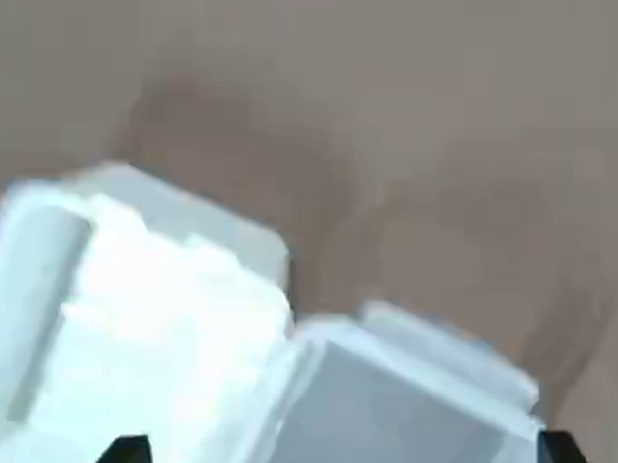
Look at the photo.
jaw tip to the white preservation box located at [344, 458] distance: 14 in
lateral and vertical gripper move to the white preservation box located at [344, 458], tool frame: left: 1 in, down: 7 in
